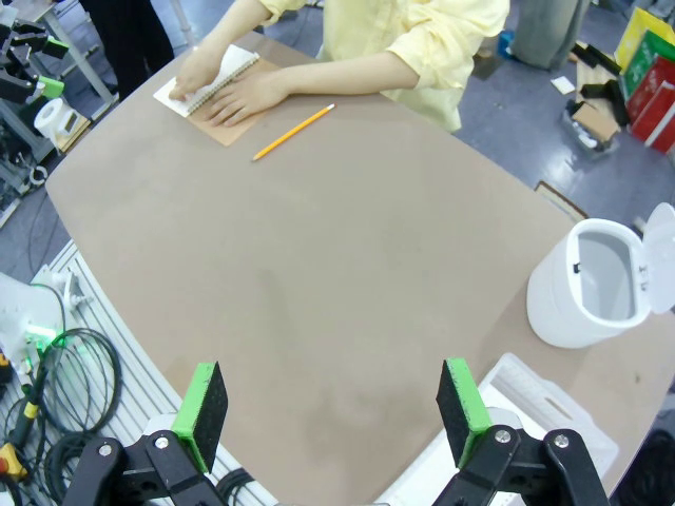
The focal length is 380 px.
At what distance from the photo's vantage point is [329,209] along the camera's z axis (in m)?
0.577

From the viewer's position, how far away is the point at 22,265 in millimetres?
1674

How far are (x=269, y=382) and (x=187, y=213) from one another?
308mm

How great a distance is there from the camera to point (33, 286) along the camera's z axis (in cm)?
71.6

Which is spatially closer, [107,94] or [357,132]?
[357,132]

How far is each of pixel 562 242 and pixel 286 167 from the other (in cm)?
43.1

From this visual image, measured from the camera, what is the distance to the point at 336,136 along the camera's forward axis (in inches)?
24.68

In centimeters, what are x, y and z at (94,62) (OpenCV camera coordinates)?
(-194.7, -160.4, 232.2)

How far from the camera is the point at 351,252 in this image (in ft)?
1.797

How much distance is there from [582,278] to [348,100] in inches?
19.53

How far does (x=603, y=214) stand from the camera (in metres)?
1.467

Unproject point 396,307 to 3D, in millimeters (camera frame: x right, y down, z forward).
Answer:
(79, 60, 513)

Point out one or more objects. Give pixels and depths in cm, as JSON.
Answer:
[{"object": "bin", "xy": [592, 285], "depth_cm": 47.3}]

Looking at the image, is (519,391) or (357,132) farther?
(357,132)

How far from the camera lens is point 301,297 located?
20.86 inches

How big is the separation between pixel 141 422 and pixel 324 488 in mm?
400

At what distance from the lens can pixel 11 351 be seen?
23.35 inches

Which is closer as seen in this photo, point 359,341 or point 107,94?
point 359,341
